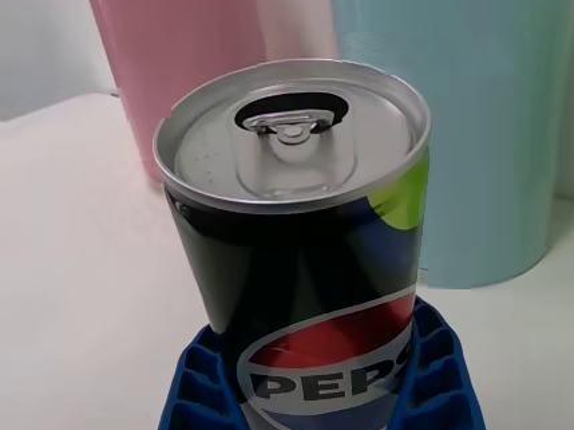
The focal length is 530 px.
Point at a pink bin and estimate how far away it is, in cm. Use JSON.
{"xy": [159, 31], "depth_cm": 44.8}
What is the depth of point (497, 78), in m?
0.298
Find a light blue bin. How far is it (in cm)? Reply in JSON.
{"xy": [487, 36], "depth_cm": 28.6}
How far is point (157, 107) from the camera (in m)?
0.484
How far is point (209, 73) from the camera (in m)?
0.475
